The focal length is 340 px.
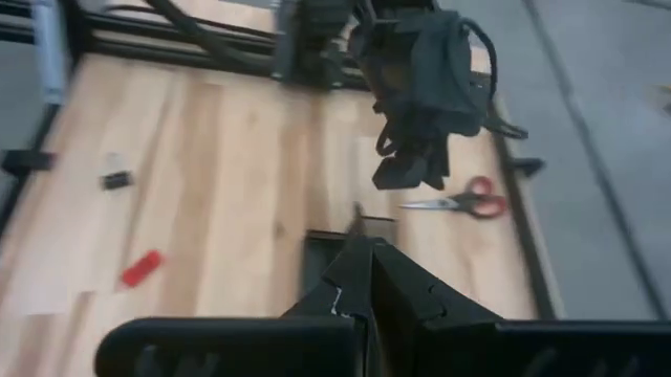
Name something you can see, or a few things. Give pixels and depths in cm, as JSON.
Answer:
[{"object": "organizer", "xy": [323, 251], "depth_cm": 48.4}]

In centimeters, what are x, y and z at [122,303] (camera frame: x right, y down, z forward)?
(-25.7, 13.6, 40.4)

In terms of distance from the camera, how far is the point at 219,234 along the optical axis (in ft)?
1.526

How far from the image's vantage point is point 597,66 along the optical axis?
236.7 cm

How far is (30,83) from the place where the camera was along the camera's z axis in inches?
19.76

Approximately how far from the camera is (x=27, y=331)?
0.374 metres

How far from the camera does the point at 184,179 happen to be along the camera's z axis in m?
0.488

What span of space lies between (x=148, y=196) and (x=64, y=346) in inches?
7.63

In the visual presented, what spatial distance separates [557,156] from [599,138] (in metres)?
0.392

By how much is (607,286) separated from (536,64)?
56.86 inches

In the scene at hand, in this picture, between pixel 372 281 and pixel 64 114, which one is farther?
pixel 64 114

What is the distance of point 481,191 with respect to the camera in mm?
589

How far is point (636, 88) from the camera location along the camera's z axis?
2.338 meters

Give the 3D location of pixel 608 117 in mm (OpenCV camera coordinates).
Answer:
(1734, -460, 2147)

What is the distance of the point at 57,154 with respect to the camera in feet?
1.527

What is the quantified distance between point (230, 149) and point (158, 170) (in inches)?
4.12

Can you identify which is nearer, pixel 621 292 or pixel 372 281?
pixel 372 281

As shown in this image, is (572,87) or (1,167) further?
(572,87)
